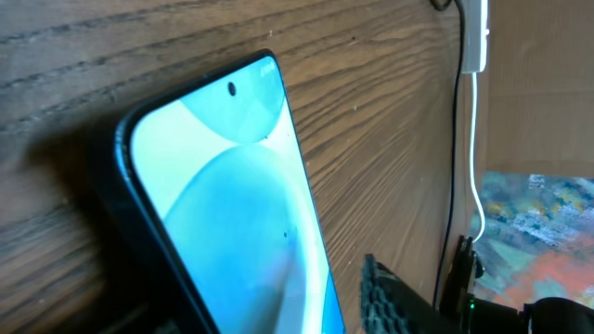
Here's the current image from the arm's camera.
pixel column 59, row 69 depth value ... 6 cm
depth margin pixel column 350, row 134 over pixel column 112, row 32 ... 10 cm
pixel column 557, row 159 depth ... 74 cm
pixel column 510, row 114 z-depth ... 76 cm
